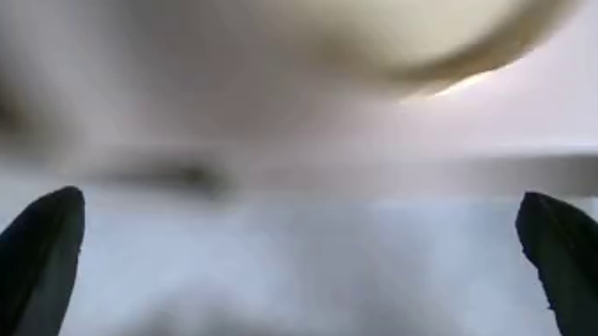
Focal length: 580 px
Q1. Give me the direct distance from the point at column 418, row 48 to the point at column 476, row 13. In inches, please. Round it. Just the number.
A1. 1

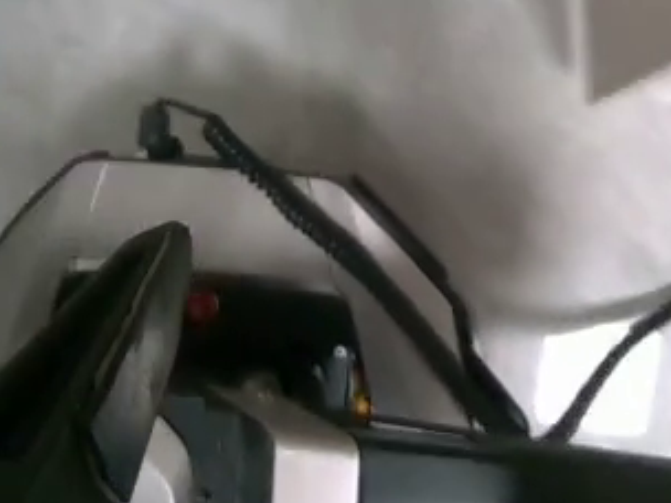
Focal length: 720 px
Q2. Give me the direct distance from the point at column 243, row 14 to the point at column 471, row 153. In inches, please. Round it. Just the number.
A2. 11

